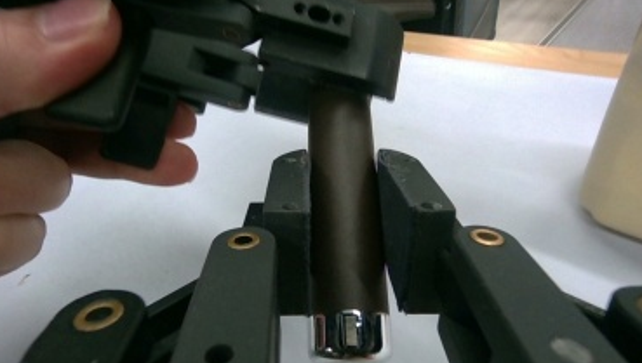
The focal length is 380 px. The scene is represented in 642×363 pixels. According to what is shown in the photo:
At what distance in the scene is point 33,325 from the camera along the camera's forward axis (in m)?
0.19

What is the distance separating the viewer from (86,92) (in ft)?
0.33

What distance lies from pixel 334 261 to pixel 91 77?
0.08 meters

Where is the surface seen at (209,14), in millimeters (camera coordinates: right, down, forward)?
(-27, -40, 91)

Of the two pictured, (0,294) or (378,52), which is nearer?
(378,52)

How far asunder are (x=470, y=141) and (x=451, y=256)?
8.16 inches

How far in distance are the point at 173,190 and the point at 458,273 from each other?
0.24m

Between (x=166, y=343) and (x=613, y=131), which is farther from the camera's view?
(x=613, y=131)

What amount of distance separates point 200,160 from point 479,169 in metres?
0.20

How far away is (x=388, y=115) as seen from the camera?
11.87 inches

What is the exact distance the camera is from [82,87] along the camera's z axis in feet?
0.32

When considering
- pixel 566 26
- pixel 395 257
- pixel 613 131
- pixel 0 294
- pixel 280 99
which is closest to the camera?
pixel 395 257

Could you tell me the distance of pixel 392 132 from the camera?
0.28 m

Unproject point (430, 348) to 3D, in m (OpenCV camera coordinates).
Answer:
(0.045, 0.069, 0.155)

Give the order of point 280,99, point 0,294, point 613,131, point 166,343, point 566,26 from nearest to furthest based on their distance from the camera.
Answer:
point 166,343 → point 280,99 → point 613,131 → point 0,294 → point 566,26

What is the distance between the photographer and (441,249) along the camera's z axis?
0.08 meters

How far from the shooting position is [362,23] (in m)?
0.09

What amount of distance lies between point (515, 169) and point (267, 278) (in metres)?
0.21

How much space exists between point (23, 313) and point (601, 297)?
0.28 meters

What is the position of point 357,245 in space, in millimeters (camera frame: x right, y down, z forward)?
(8, 15, 87)

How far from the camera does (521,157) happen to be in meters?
0.24

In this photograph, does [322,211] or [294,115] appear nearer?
[322,211]

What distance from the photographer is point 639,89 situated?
0.14 metres
